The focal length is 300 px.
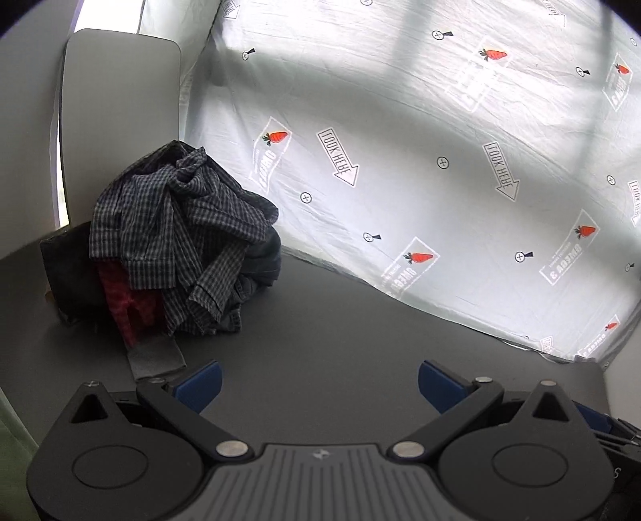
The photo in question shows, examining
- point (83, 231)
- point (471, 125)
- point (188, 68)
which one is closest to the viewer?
point (83, 231)

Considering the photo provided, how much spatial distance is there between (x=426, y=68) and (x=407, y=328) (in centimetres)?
63.6

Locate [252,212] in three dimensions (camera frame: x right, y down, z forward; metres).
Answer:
(-0.131, -0.149, 0.562)

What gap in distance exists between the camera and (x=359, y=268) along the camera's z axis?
0.81m

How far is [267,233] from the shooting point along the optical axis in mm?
587

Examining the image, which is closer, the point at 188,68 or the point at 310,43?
the point at 310,43

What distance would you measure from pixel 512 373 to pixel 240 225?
771mm

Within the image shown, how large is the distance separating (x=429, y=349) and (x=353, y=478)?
68.3 centimetres

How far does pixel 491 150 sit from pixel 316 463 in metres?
0.73

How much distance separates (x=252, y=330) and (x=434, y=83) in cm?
67.8

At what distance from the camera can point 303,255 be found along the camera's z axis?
850 mm

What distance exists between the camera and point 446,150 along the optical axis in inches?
23.07

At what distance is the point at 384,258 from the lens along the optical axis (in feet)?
2.51

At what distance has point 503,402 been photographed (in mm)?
81

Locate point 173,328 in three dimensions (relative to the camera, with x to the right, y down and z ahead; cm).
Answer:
(-23.2, 6.3, 43.2)

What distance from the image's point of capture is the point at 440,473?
0.165 ft

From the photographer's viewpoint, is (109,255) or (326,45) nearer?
(109,255)

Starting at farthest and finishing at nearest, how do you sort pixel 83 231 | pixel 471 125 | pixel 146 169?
pixel 471 125 > pixel 146 169 > pixel 83 231

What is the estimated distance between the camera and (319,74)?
1.919 ft

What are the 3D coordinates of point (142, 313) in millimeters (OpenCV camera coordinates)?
(-285, 39, 421)

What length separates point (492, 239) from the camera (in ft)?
2.09

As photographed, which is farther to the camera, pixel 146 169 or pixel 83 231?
pixel 146 169

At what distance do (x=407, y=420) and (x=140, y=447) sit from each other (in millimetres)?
522
